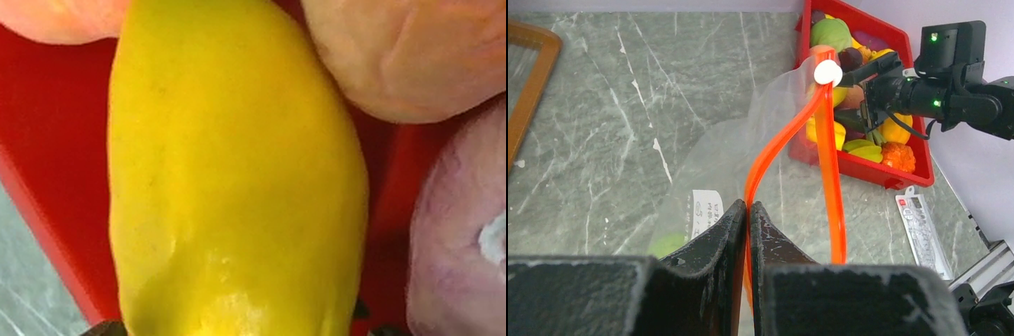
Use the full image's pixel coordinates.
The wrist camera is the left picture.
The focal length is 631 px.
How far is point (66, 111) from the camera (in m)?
0.182
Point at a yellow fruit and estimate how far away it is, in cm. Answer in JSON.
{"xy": [236, 204], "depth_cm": 11.4}
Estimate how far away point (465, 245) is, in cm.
11.1
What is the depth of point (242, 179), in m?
0.114
